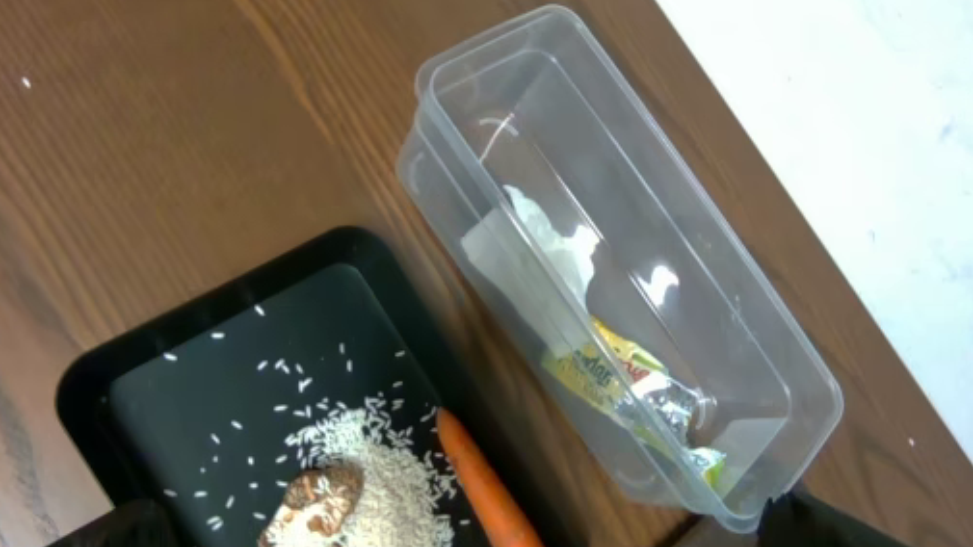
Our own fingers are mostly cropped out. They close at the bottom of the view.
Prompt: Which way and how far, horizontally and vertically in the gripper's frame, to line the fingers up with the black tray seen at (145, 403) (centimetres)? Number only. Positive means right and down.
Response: [-17.6, 12.5]

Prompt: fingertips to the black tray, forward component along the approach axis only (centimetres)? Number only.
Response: 21.1

